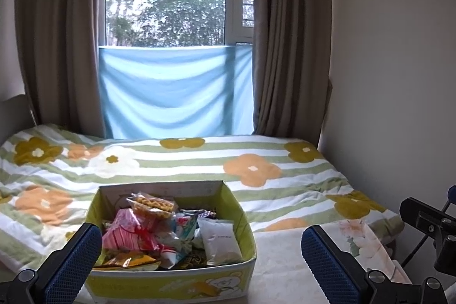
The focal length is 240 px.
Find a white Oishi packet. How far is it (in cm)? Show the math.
Location: (222, 250)
Edges: (203, 244), (235, 237)
Size in the image = √((235 - 203)² + (244 - 237)²) = 33 px
True size ≈ 6.0 cm
Distance = focal length × true size / size in the image = 240 × 6.0 / 33 = 43.6 cm
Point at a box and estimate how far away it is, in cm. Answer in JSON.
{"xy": [225, 281], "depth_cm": 35.6}
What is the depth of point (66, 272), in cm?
7.5
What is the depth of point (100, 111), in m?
1.526
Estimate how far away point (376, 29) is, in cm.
83.9
